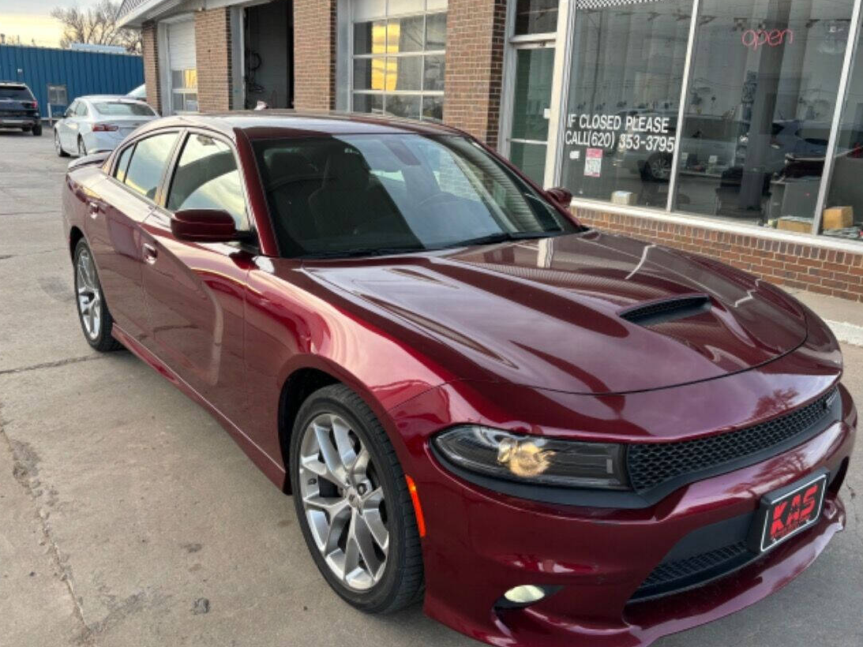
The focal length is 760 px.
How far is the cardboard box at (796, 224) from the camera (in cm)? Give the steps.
Edge pixels: (776, 221), (812, 227)
Physical size ≈ 33.9 cm
Apparent size = √((812 − 776)² + (227 − 221)²) = 36 px
Distance = focal length × physical size ÷ apparent size = 760 × 33.9 ÷ 36 = 715.7 cm
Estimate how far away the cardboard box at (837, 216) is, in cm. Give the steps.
Edge pixels: (822, 218), (853, 218)
Physical size ≈ 28.4 cm
Apparent size = 853 − 822 = 31 px
Distance = focal length × physical size ÷ apparent size = 760 × 28.4 ÷ 31 = 696.3 cm
